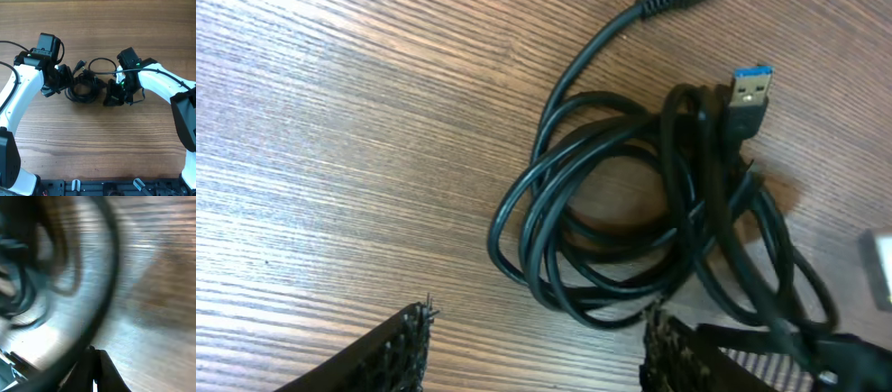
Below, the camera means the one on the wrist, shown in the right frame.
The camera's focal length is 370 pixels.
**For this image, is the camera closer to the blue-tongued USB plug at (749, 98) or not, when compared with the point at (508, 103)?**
yes

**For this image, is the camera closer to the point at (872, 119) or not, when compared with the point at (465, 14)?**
no

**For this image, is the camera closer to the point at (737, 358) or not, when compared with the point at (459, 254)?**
no

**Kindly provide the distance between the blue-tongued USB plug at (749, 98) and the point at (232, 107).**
around 207 mm

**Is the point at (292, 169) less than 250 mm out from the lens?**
yes

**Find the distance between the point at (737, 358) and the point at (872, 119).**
around 182 mm

